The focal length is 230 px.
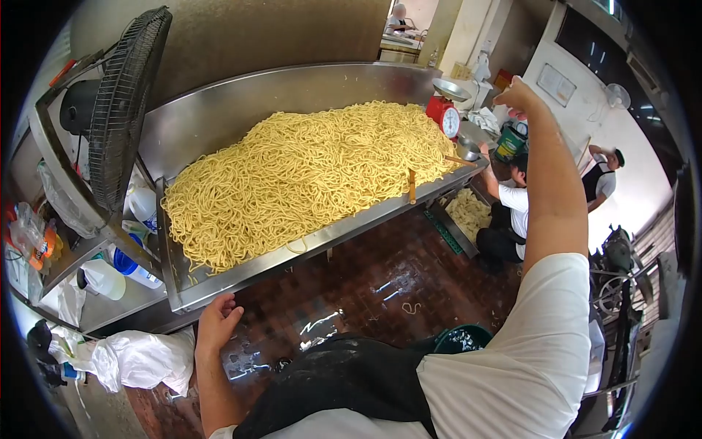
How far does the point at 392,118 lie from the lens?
3.426ft

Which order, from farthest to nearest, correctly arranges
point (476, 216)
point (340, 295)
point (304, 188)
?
point (476, 216) → point (340, 295) → point (304, 188)

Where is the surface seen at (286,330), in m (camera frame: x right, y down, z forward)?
(-0.393, 0.671, 1.255)

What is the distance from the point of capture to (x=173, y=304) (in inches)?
19.56

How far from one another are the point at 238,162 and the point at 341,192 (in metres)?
0.379

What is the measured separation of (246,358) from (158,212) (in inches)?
38.25

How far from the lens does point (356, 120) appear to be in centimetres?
97.2

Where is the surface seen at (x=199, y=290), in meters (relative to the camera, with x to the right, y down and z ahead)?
(-0.454, 0.206, 0.549)

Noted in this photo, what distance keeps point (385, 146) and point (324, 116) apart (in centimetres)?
30.6

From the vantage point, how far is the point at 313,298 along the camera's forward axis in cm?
136.9

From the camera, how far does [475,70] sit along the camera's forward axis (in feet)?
4.452

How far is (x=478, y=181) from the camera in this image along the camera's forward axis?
2.266 m

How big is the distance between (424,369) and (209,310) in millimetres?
397

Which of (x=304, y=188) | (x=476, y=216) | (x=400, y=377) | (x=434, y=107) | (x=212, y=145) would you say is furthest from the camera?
(x=476, y=216)

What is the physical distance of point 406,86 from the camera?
116.3 centimetres

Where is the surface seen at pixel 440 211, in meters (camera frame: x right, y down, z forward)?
(0.811, -0.097, 1.883)

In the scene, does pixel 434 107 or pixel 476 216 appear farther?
pixel 476 216

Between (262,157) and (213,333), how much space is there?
0.589 metres

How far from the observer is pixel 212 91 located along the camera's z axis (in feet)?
2.345

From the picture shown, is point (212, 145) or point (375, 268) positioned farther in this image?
point (375, 268)

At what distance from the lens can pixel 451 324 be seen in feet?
4.537

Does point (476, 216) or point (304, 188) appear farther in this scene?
point (476, 216)

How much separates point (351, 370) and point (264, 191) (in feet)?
1.975
